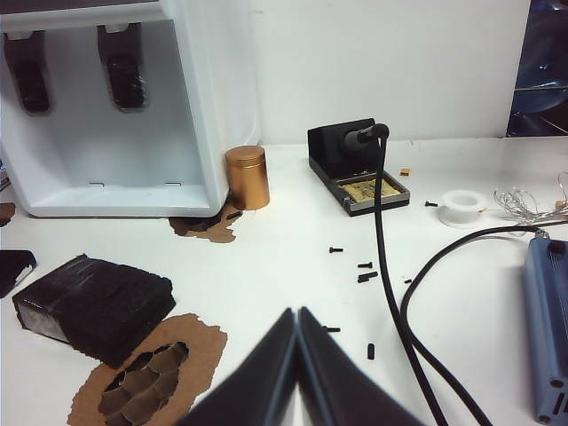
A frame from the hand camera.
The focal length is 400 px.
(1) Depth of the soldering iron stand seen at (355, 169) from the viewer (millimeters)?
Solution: Somewhere near 514 mm.
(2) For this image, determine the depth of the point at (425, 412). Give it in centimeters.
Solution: It's 24.6 cm away.
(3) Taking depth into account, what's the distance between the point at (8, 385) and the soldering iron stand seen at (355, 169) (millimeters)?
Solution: Somewhere around 405 mm.
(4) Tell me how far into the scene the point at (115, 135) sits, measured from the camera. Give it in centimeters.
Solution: 46.8 cm from the camera.
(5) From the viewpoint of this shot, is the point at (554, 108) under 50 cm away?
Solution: No
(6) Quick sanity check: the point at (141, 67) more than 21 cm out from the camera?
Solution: Yes
